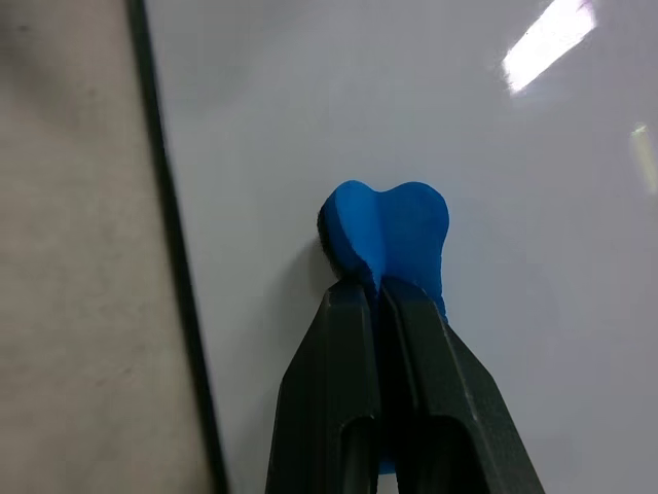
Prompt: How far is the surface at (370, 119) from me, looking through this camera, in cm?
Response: 12.1 cm or so.

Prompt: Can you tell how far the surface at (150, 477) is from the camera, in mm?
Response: 105 mm or so.

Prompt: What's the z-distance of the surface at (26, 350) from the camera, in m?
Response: I'd say 0.091 m.

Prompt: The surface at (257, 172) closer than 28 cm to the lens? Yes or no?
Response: Yes.

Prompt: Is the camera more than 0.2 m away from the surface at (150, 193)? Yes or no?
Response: No.

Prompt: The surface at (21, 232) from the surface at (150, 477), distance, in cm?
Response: 7.1 cm or so.

